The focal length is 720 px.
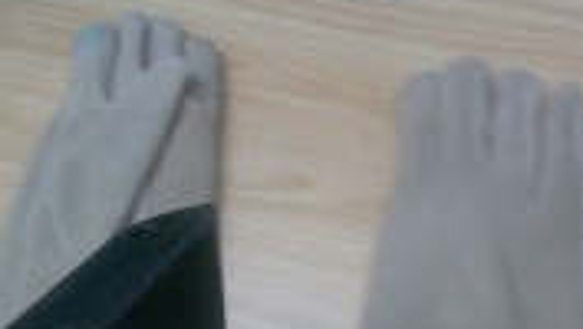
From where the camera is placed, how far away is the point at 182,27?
0.405 metres

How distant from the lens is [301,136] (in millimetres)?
334

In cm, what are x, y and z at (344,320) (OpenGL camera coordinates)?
(1.9, -5.7, -26.0)

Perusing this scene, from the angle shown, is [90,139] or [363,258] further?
[90,139]

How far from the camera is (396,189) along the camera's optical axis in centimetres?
28.3

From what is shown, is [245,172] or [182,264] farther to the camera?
[245,172]

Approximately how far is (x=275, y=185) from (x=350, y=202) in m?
0.035

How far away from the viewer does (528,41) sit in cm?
35.7

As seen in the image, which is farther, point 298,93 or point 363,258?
point 298,93

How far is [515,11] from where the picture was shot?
37.7 centimetres

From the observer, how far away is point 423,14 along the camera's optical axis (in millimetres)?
387

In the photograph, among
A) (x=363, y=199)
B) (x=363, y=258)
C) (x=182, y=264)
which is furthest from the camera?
(x=363, y=199)

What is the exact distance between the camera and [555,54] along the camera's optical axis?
0.347 meters

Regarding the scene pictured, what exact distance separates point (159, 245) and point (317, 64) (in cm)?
29.2

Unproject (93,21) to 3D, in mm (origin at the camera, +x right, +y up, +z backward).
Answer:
(-105, 78, -426)

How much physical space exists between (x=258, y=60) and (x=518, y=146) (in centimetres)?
15.1

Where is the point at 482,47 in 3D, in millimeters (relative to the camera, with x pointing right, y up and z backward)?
(97, 60, -358)

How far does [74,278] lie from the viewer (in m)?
0.080

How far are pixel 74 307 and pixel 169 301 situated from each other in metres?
0.011

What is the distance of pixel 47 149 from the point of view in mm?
350

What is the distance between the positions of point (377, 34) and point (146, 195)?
0.493ft

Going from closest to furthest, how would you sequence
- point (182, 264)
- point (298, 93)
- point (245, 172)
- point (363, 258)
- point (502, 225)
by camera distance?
point (182, 264), point (502, 225), point (363, 258), point (245, 172), point (298, 93)

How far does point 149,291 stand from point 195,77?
283mm
